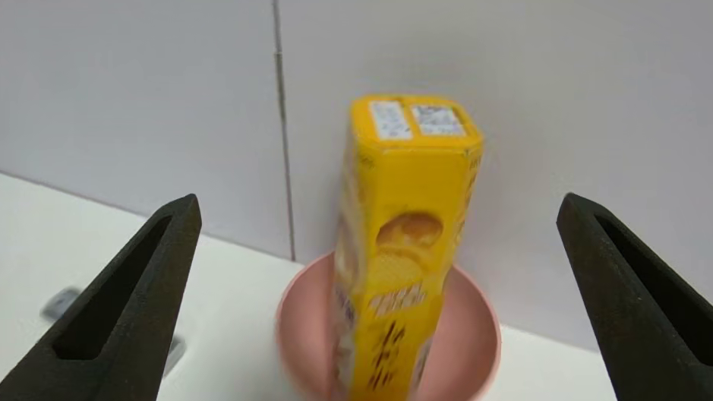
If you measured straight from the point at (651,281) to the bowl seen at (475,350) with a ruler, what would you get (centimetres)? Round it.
about 28 centimetres
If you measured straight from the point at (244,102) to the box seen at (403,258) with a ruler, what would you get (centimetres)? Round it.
about 18 centimetres
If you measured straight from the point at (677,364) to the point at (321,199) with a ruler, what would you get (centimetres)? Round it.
about 34 centimetres
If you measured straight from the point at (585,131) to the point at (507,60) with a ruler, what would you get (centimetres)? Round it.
about 6 centimetres
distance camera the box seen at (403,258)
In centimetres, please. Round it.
about 26 centimetres
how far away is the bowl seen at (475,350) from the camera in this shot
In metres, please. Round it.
about 0.35 metres
